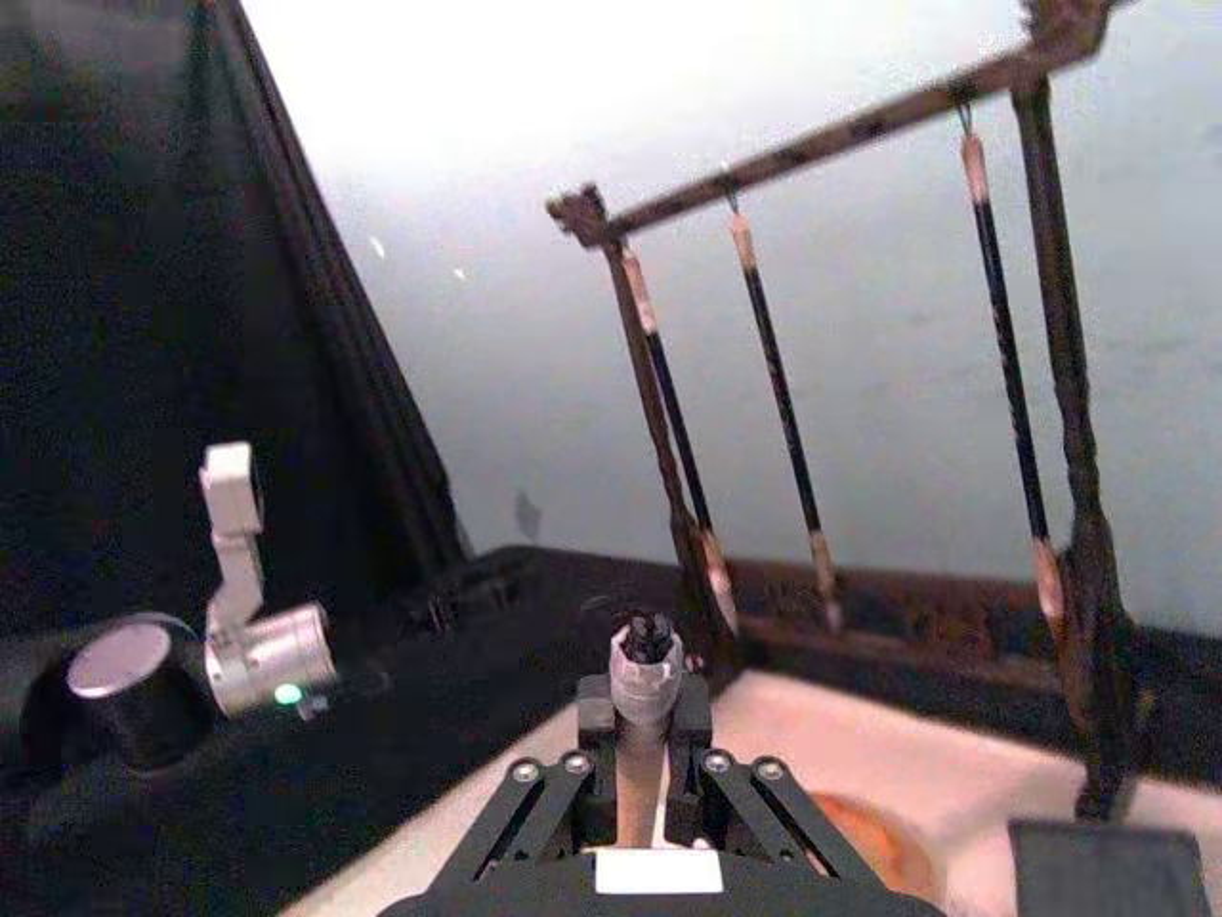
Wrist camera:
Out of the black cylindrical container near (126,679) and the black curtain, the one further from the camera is the black curtain.
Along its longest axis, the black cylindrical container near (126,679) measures 93 mm.
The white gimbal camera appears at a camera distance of 488 mm.
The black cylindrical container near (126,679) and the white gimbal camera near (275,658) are 83 mm apart.
